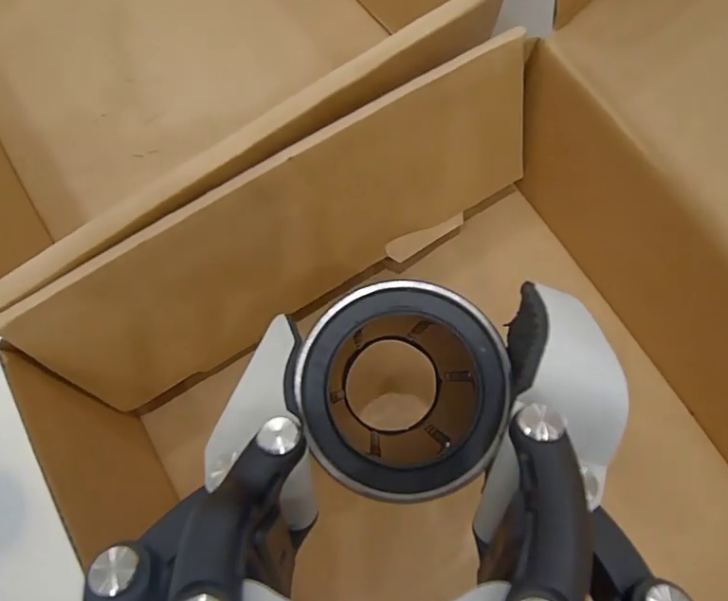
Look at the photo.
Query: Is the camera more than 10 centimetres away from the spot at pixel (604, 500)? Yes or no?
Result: yes
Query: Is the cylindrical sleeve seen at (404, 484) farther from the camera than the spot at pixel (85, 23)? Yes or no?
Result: no
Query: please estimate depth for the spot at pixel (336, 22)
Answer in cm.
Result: 24.2 centimetres
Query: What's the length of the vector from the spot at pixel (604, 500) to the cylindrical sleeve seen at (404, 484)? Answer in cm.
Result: 11.8 centimetres
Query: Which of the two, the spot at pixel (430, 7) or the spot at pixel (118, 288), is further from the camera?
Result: the spot at pixel (430, 7)
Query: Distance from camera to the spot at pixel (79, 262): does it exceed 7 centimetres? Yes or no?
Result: yes
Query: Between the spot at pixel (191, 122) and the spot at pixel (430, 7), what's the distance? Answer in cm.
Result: 12.7 centimetres
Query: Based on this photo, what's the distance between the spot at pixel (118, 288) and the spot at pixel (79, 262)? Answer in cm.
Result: 1.4 centimetres
